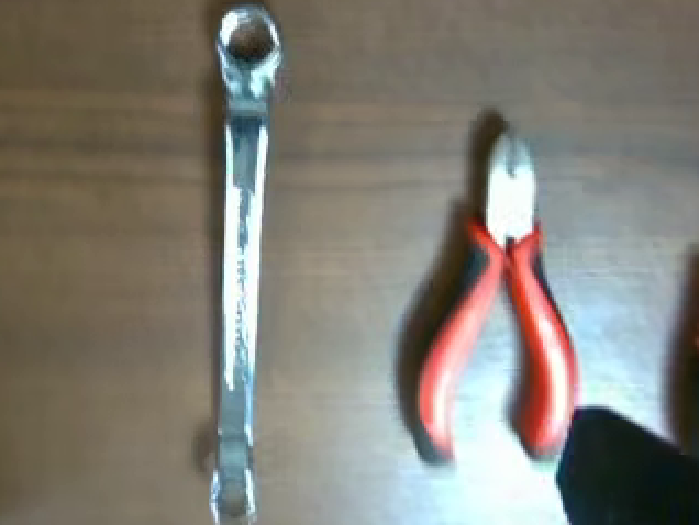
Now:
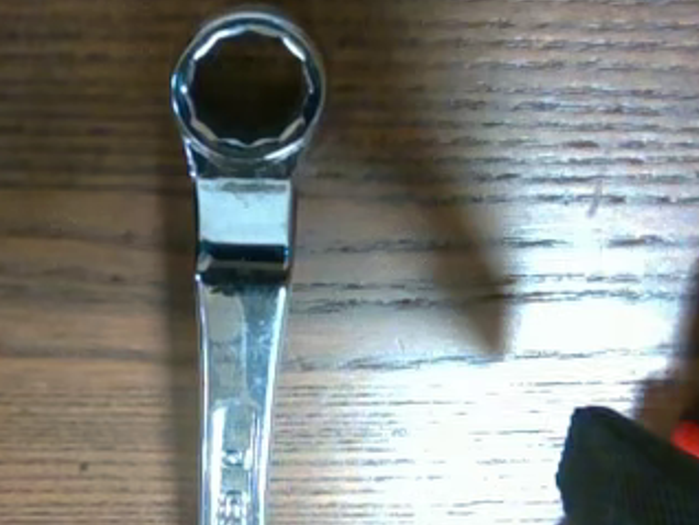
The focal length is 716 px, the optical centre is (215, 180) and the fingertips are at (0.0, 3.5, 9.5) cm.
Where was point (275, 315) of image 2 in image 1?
[261, 147]
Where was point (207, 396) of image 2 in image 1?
[229, 186]
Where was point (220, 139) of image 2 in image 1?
[236, 61]
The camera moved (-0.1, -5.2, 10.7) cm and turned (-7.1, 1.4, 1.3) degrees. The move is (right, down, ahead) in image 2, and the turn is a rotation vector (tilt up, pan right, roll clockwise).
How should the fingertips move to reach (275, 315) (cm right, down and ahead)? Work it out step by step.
Match in image 1: (261, 147)
Lens distortion: small
Corrected for the turn = (261, 147) rotated by (7.1, -1.4, -1.3) degrees = (242, 56)
Parallax in y = 56 - 315 = -259 px
Pixels from centre = 56 - 180 = -124 px
Depth = (focal length * move down - pixels from centre * move ahead) / parallax = (716 * (-5.2) - (-124) * 10.7) / (-259) = (-3723.2 - (-1326.8)) / (-259) = -2396.4 / (-259) = 9.3 cm
Right of the camera = (x - centre x) * depth / focal length = (275 - 215) * 9.3 / 716 = 0.8 cm
Down from the camera = (y - centre y) * depth / focal length = (315 - 180) * 9.3 / 716 = 1.8 cm
From the fingertips = (right, down, depth) - fingertips = (0.8, 1.8, 9.3) - (0.0, 3.5, 9.5) = (0.8, -1.7, -0.2) cm
Is that point where the fingertips would close? maybe
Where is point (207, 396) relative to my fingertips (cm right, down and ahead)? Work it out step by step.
Match in image 1: (229, 186)
Lens distortion: small
Corrected for the turn = (229, 186) rotated by (7.1, -1.4, -1.3) degrees = (211, 97)
Parallax in y = 97 - 396 = -299 px
Pixels from centre = 97 - 180 = -83 px
Depth = (focal length * move down - pixels from centre * move ahead) / parallax = (716 * (-5.2) - (-83) * 10.7) / (-299) = (-3723.2 - (-888.1)) / (-299) = -2835.1 / (-299) = 9.5 cm
Right of the camera = (x - centre x) * depth / focal length = (207 - 215) * 9.5 / 716 = -0.1 cm
Down from the camera = (y - centre y) * depth / focal length = (396 - 180) * 9.5 / 716 = 2.9 cm
From the fingertips = (right, down, depth) - fingertips = (-0.1, 2.9, 9.5) - (0.0, 3.5, 9.5) = (-0.1, -0.6, 0.0) cm
Is that point where the fingertips would close? yes
